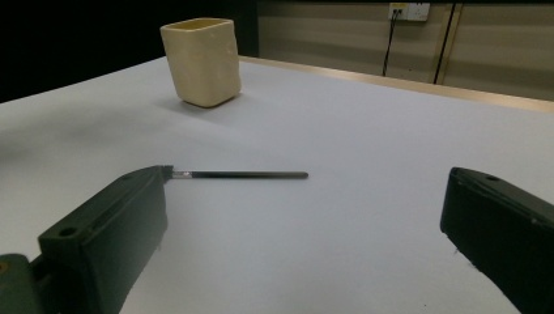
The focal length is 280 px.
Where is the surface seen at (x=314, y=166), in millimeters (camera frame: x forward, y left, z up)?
(286, -39, -9)

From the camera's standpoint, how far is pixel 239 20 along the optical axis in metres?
1.195

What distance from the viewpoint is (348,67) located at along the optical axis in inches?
61.90

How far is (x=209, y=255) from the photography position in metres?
0.207

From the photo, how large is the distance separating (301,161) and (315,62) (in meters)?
1.503

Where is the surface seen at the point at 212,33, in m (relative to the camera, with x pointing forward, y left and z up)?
(0.370, 0.083, 0.162)

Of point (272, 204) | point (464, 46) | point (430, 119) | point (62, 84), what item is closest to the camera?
point (272, 204)

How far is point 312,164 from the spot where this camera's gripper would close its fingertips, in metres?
0.180

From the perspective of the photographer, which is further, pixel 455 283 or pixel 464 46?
pixel 464 46

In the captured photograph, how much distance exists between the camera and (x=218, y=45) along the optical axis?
1.259 ft

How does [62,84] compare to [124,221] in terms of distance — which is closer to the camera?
[124,221]

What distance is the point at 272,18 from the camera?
66.56 inches

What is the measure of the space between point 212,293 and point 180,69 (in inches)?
12.47

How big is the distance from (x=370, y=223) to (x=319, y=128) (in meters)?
0.155

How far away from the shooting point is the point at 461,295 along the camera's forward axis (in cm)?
17.0

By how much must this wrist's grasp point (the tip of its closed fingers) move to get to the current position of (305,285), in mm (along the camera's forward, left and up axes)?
(70, -10, -74)

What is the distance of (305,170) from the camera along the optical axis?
282 mm

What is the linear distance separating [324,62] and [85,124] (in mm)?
1444

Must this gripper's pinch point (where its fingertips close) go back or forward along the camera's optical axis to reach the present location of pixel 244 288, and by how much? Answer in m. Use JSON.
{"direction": "forward", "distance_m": 0.072}

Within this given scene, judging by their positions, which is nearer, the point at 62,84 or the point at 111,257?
the point at 111,257

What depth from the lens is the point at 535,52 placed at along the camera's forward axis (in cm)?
112.4

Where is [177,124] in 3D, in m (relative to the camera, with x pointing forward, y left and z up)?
(0.382, 0.133, 0.044)

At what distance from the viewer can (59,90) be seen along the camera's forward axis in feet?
1.760

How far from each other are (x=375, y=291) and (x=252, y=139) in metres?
0.214

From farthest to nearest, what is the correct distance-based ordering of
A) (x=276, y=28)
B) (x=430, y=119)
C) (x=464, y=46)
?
(x=276, y=28), (x=464, y=46), (x=430, y=119)

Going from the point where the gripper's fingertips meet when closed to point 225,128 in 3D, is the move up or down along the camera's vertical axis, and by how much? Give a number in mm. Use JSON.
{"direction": "up", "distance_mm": 45}

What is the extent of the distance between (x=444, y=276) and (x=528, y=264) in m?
0.139
